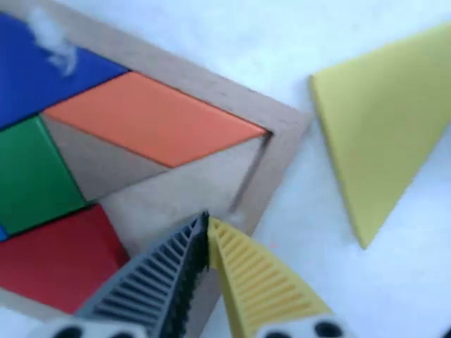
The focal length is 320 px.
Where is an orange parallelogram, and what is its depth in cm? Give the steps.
Position in the image: (151, 120)
Endpoints: (141, 155), (168, 86)
Size in the image = √((168 - 141)² + (155 - 86)²) = 74 px
Real size ≈ 2.7 cm
Depth = focal length · real size / size in the image = 320 · 2.7 / 74 = 11.7 cm
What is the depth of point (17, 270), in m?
0.135
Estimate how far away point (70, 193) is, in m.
0.122
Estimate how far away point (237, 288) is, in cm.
9.1
